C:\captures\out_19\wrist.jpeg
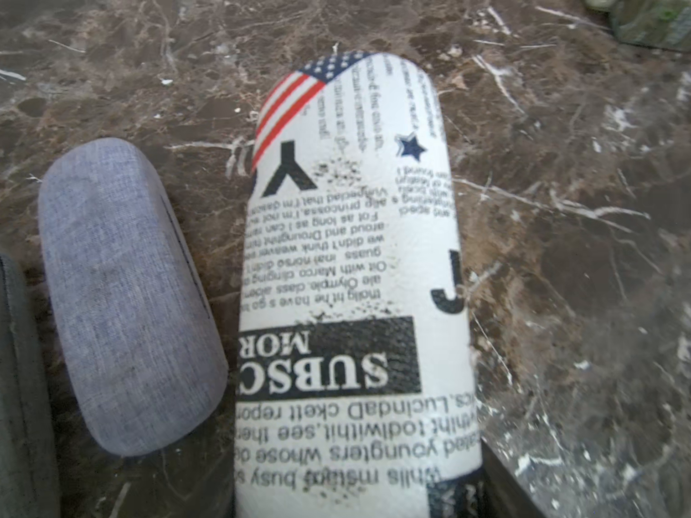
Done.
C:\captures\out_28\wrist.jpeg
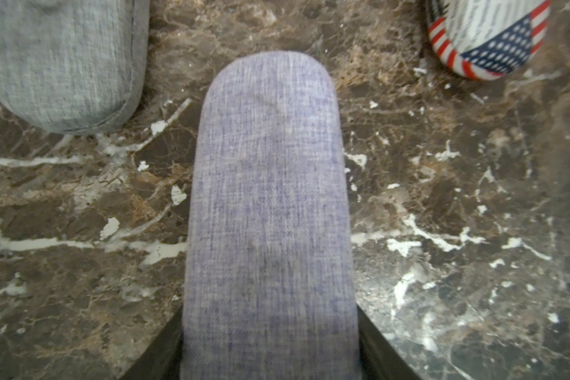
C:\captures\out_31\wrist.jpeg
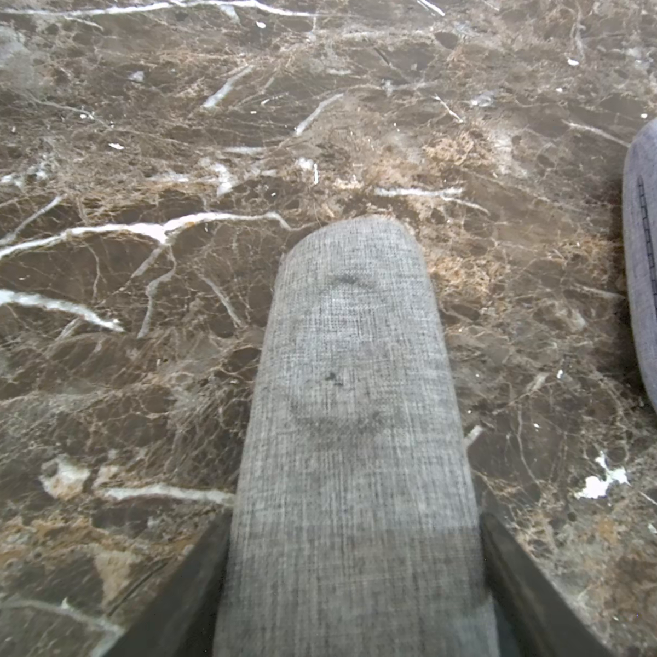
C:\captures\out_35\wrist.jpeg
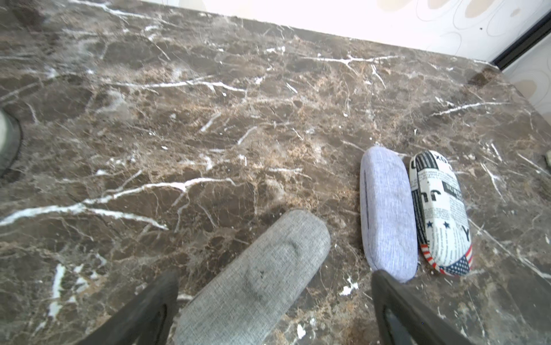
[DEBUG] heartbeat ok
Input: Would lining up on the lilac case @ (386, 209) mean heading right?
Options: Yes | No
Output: Yes
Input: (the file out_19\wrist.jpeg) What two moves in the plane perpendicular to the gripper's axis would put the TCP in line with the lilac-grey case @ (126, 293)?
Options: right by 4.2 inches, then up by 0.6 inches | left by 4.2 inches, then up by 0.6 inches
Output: left by 4.2 inches, then up by 0.6 inches
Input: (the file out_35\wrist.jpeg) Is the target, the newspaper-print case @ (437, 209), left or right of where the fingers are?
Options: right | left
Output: right
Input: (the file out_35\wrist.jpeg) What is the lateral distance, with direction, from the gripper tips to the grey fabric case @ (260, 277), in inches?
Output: Left by 0.5 inches.
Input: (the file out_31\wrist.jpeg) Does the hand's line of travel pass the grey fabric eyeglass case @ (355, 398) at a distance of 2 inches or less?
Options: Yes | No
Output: Yes
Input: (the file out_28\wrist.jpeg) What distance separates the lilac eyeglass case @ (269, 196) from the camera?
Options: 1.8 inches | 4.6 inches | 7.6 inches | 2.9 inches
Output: 2.9 inches
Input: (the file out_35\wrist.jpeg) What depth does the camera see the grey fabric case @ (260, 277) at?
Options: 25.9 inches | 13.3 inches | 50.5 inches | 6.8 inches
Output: 6.8 inches
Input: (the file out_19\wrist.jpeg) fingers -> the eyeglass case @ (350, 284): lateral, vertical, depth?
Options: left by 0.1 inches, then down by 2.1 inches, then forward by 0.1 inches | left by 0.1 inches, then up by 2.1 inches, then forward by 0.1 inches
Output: left by 0.1 inches, then up by 2.1 inches, then forward by 0.1 inches
